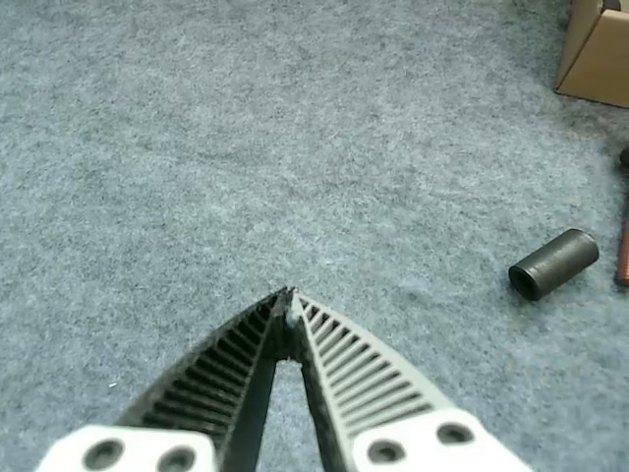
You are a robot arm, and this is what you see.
Need depth of the sleeve from the camera. (Unit: millimeters) Answer: ~189 millimeters
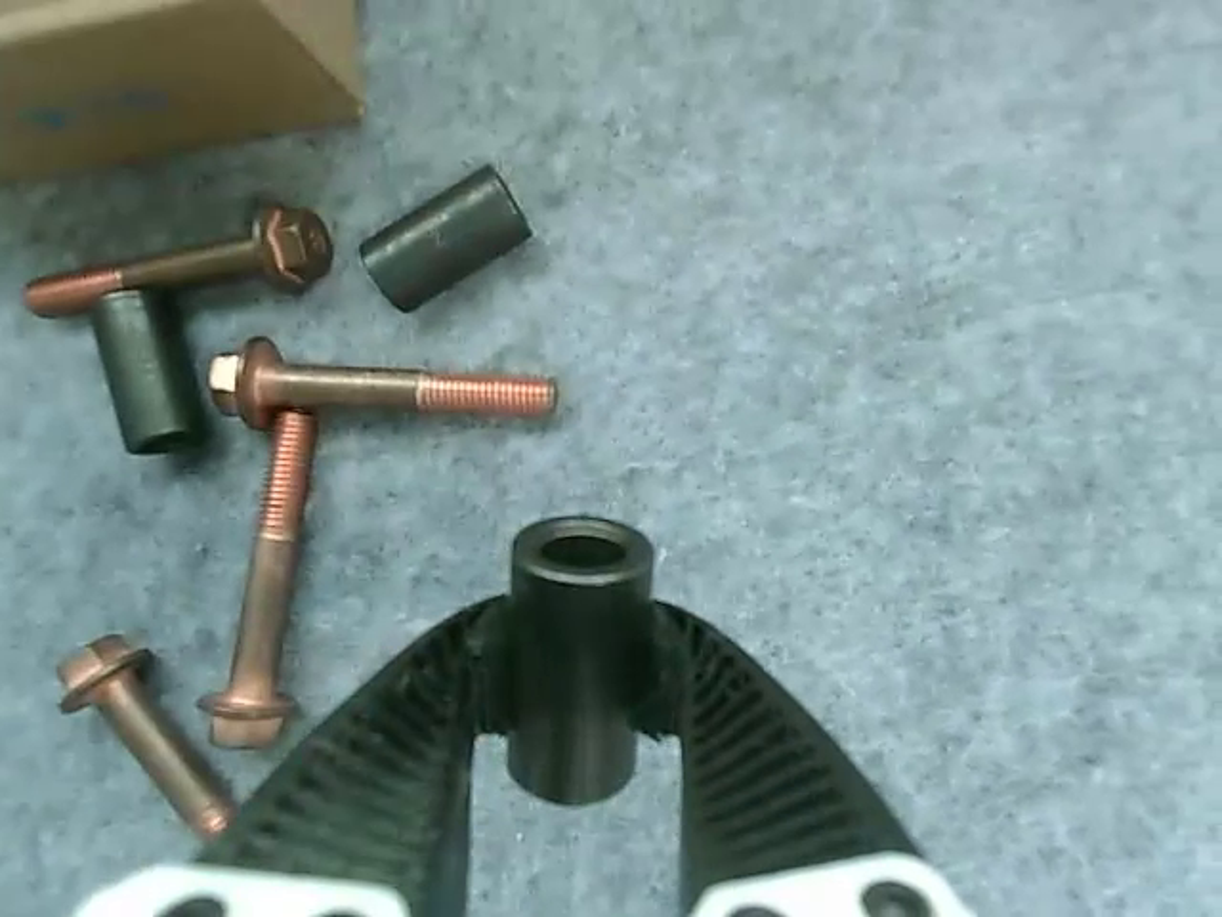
Need depth of the stray sleeve located at (443, 237) from the camera. (Unit: millimeters) Answer: ~183 millimeters
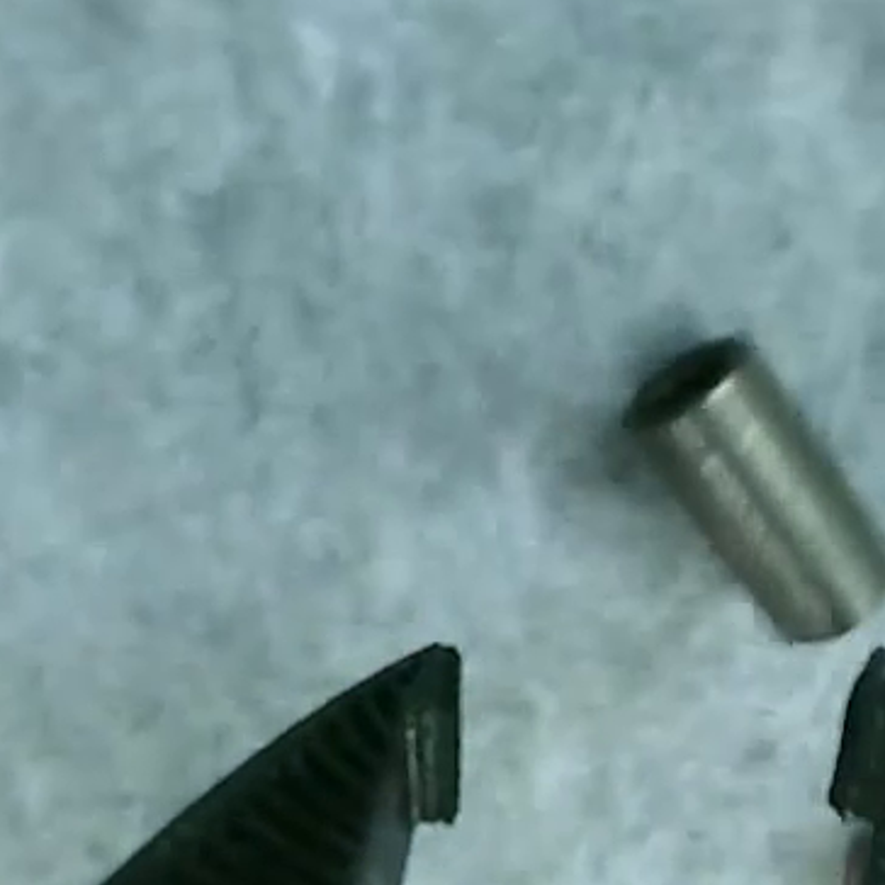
Need depth of the short dark grey metal sleeve from the camera. (Unit: millimeters) Answer: ~122 millimeters
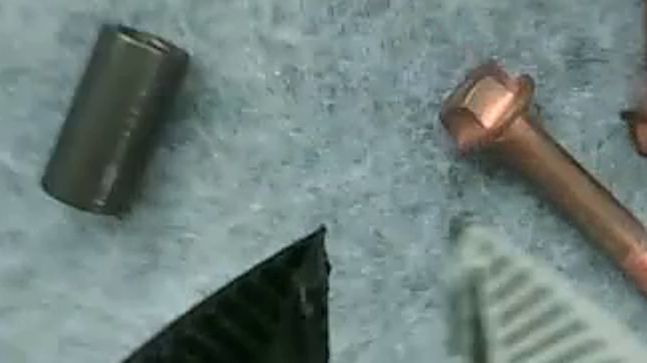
Need depth of the loose sleeve from the camera. (Unit: millimeters) Answer: ~167 millimeters
